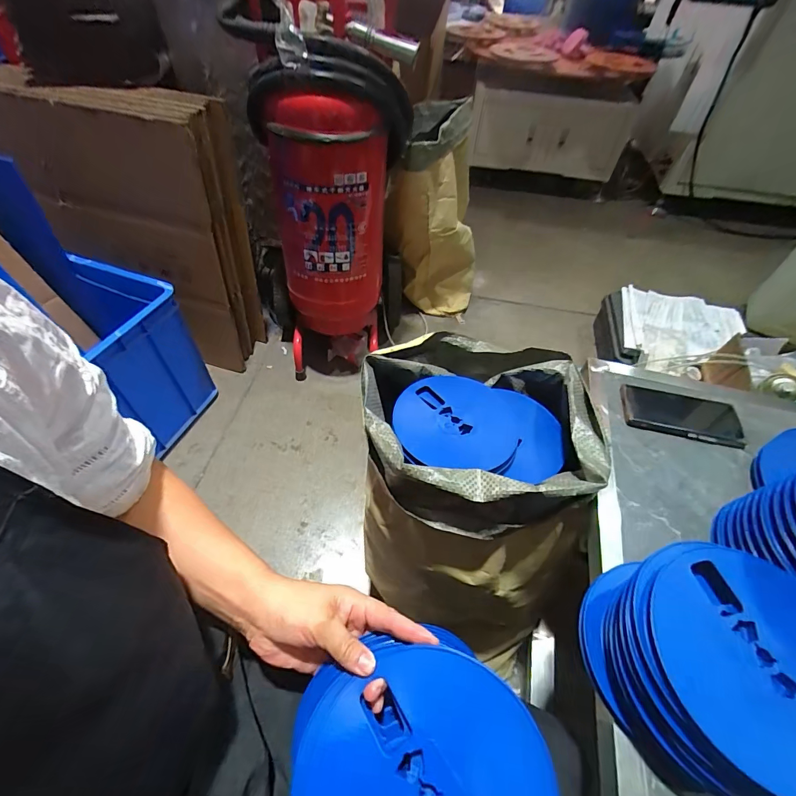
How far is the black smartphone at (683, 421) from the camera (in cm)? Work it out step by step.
Opposite edges: (621, 404), (742, 428)
True size parallel to the image plane ≈ 18.2 cm
Apparent size = √((742 − 621)² + (428 − 404)²) = 123 px
Focal length ≈ 400 px
Depth = focal length × true size ÷ apparent size = 400 × 18.2 ÷ 123 = 59.2 cm
